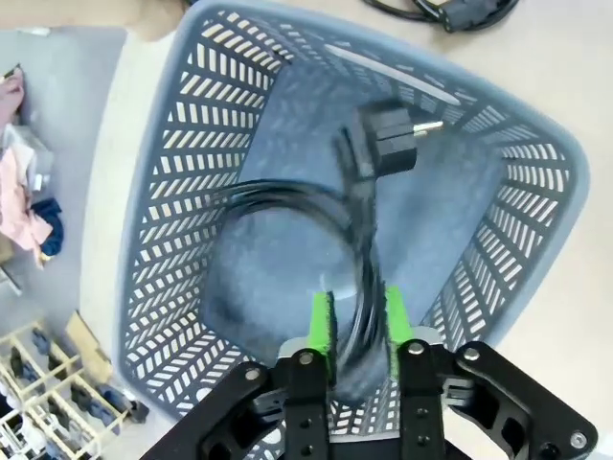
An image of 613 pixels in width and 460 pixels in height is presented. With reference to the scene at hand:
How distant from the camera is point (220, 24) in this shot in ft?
0.565

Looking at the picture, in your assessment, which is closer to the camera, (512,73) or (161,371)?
(512,73)

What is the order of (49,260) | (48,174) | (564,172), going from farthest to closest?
(49,260)
(48,174)
(564,172)

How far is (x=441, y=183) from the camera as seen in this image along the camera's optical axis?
0.254 meters

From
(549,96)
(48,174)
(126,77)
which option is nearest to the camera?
(549,96)

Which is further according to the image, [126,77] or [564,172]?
[126,77]

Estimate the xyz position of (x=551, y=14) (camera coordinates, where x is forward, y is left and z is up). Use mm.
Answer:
(189, -198, 179)

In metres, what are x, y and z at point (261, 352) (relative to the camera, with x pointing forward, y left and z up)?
(0.348, 0.049, -0.122)

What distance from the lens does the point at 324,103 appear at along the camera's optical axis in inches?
10.51

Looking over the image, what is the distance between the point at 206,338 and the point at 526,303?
30.3 centimetres

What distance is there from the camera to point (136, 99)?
1367mm

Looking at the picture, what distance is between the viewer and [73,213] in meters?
1.725

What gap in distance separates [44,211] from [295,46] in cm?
222.0

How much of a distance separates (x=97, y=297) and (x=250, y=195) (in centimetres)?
196.8

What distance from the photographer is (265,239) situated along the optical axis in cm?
31.3

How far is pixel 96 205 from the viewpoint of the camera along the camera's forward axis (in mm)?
1624

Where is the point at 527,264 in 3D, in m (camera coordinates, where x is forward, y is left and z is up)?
(0.147, -0.108, -0.014)

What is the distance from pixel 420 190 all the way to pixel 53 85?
2266 mm

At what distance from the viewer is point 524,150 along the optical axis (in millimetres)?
180

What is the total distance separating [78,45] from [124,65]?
50.4 cm

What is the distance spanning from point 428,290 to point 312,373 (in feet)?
0.671

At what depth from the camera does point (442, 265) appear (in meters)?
0.268

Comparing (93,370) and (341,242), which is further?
(93,370)
